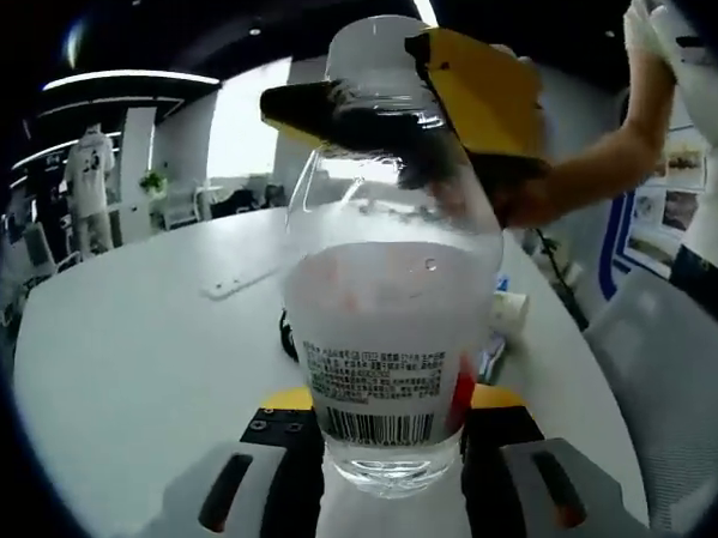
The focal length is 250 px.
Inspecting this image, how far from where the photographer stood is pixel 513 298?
28.1 centimetres

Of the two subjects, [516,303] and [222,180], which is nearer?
[516,303]

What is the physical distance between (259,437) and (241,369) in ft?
0.614

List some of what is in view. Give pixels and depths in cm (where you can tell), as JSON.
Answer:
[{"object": "clear plastic water bottle", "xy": [390, 332]}, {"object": "white round table", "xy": [132, 356]}, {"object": "black cable coil", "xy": [288, 340]}, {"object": "white power strip", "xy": [246, 284], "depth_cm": 40.7}]

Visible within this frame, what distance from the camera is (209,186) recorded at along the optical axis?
279.1 centimetres

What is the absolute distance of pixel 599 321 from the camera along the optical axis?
284mm

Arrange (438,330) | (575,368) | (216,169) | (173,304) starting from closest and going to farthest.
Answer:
(438,330) → (575,368) → (173,304) → (216,169)

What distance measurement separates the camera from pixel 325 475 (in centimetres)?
13.4

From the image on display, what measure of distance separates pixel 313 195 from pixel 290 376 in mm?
214

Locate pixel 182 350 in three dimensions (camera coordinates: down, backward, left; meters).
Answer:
(0.090, -0.233, 0.208)

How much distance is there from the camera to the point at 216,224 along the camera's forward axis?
826 mm

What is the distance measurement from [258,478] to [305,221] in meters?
0.070

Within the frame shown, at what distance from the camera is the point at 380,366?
60 millimetres

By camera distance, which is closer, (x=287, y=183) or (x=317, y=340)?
(x=317, y=340)

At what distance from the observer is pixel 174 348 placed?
9.16 inches

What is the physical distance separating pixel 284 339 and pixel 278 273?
23.3 centimetres

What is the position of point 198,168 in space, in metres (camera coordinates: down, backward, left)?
(-1.866, -3.764, 3.017)

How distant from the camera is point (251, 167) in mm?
3297
